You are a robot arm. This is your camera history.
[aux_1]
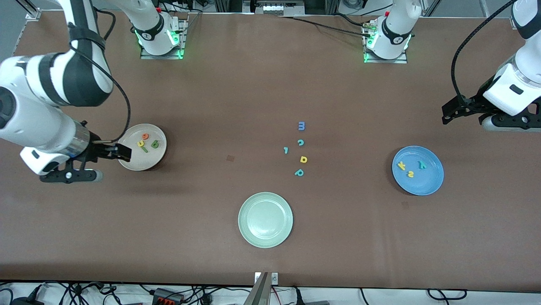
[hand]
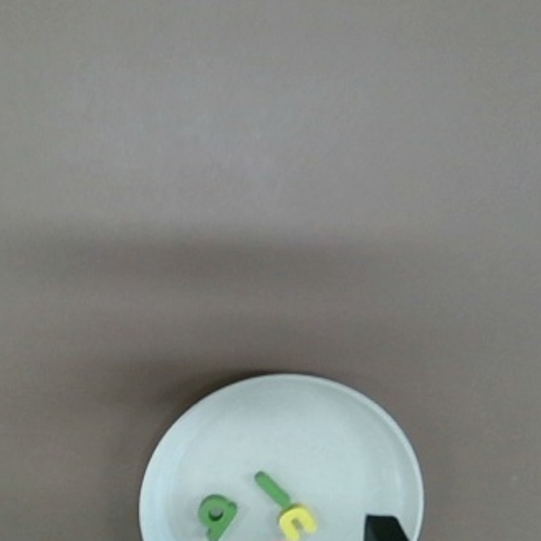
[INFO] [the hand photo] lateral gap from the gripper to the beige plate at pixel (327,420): Right by 8.8 centimeters
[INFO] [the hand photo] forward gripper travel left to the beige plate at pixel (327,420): 28.7 centimeters
